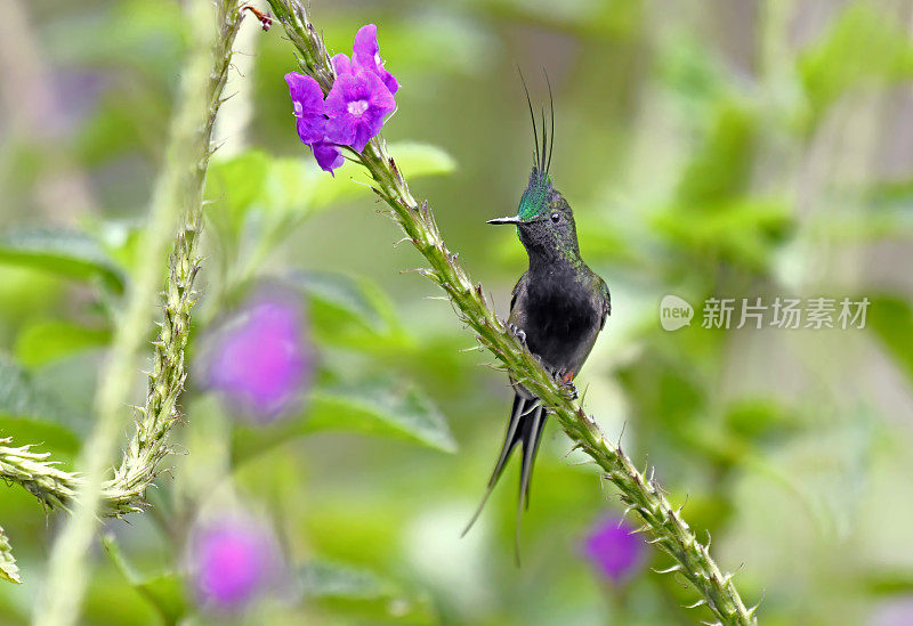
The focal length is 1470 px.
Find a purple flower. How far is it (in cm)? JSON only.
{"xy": [260, 357], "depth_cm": 38.3}
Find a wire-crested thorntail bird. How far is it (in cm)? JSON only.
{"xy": [546, 309], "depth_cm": 32.0}
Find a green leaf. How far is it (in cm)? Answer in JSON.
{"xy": [356, 417], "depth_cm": 36.8}
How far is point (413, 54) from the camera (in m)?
0.55
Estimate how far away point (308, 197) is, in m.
0.38
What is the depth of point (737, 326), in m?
0.45
